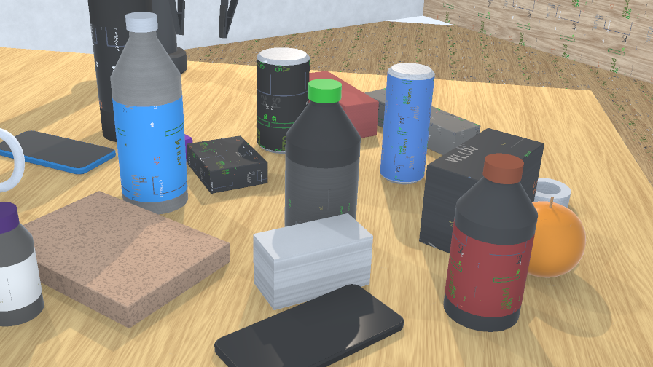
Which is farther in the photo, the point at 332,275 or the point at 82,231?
the point at 82,231

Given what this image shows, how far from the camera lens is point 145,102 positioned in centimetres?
69.4

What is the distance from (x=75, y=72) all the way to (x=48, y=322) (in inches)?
27.23

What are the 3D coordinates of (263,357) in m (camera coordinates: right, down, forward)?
(-0.048, 0.132, 0.537)

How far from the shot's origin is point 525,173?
2.351 feet

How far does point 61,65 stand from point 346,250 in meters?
0.799

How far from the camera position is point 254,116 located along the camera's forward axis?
1.022m

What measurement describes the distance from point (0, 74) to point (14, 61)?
0.075 meters

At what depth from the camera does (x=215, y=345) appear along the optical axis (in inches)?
21.65

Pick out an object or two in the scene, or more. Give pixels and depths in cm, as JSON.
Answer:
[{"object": "can", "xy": [407, 122], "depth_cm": 79.7}, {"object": "bottle", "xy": [149, 120], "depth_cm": 70.3}]

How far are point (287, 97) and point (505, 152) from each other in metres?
0.286

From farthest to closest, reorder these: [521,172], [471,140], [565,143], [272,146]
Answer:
[565,143], [272,146], [471,140], [521,172]

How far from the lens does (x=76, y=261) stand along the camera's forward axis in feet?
2.045

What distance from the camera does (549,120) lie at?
104.8 centimetres

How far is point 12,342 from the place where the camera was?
21.88 inches

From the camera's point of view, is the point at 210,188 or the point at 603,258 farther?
the point at 210,188

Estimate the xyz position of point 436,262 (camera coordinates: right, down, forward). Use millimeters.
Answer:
(106, 76, 683)

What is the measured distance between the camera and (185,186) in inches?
30.17
